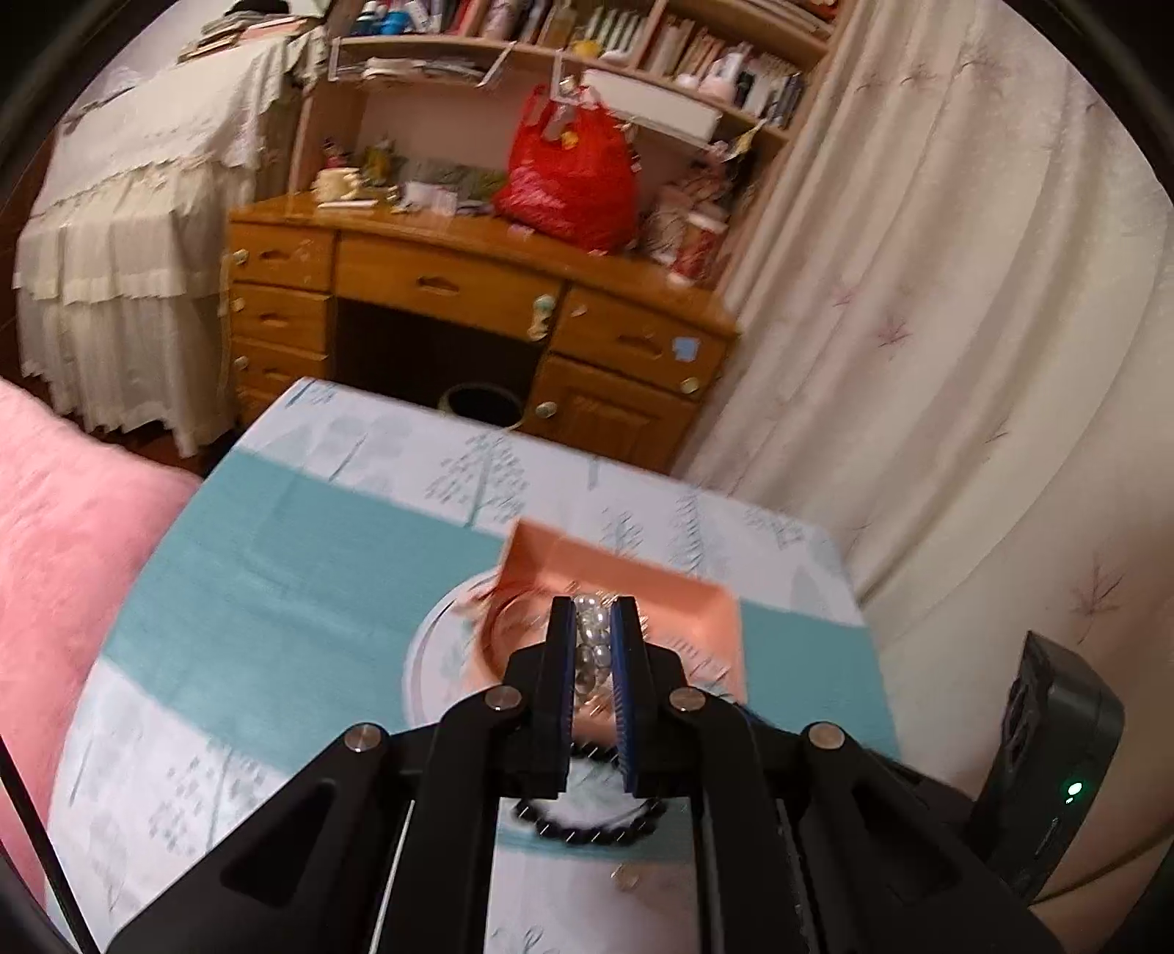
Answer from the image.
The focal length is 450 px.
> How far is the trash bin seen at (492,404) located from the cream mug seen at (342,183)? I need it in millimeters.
As the crow flies, the trash bin seen at (492,404) to the cream mug seen at (342,183) is 749 mm.
